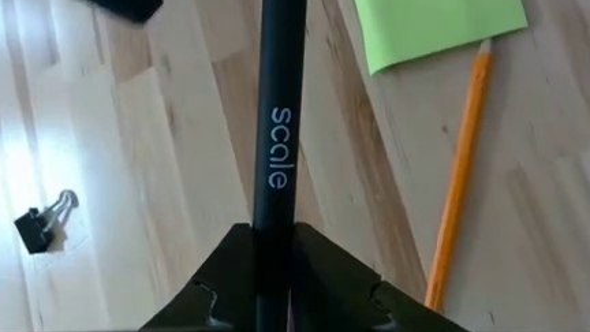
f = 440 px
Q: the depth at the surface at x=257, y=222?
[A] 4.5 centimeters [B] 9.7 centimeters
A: [B]
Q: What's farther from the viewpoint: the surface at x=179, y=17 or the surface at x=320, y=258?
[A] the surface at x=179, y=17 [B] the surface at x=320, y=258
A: [A]
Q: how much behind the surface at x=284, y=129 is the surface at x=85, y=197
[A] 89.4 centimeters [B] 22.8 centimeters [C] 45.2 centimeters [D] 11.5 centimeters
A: [B]
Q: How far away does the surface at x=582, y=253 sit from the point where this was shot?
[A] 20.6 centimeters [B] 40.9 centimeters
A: [A]
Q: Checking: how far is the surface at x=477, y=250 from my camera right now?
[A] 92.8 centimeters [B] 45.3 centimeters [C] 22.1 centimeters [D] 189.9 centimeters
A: [C]
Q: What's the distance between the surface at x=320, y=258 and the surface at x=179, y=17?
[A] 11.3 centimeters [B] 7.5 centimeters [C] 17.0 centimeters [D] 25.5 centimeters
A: [D]
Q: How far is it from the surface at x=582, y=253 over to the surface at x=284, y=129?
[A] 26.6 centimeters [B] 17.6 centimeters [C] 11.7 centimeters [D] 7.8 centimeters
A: [B]
